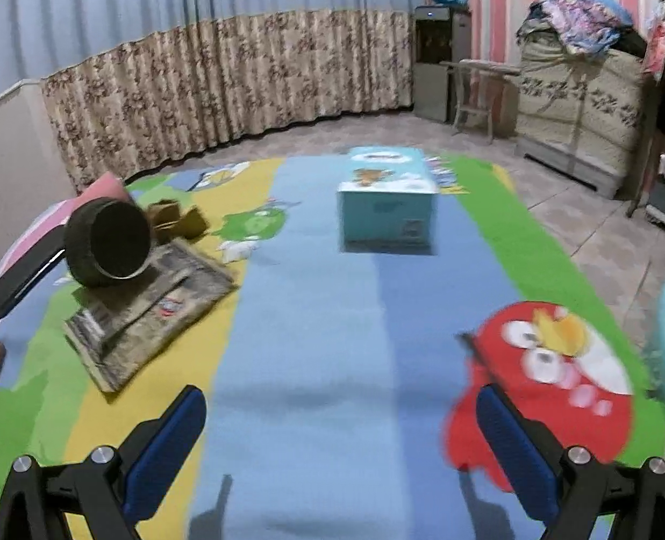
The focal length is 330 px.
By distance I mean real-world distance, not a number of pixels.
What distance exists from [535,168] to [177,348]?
2.062 metres

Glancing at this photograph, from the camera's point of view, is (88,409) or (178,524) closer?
(178,524)

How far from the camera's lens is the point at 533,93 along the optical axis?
4.959 feet

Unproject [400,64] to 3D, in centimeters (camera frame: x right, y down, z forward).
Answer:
(57.1, -178.5, 242.8)

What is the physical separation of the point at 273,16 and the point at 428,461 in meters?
2.560

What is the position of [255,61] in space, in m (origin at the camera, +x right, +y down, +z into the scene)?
(-0.544, -1.467, 1.945)

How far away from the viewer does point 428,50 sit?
7.228 ft

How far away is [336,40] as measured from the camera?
2.117m

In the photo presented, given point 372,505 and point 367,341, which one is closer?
point 372,505

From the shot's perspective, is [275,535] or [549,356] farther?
[549,356]

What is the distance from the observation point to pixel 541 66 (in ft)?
4.490

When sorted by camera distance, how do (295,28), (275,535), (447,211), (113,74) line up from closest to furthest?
(275,535) → (447,211) → (113,74) → (295,28)

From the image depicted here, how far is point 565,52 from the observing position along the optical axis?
3.843 feet

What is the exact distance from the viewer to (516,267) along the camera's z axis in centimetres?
22.2

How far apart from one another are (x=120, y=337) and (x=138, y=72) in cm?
217.4

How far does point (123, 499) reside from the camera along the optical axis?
1.97 inches

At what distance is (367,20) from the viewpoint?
2.095 meters

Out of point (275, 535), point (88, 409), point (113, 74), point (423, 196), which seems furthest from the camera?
point (113, 74)

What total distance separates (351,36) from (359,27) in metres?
0.107

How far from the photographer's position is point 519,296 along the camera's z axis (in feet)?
0.653

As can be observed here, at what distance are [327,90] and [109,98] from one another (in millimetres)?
1618

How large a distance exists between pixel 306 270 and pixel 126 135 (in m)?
2.192

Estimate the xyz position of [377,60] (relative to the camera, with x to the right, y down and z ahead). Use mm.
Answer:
(357, -1746, 2336)
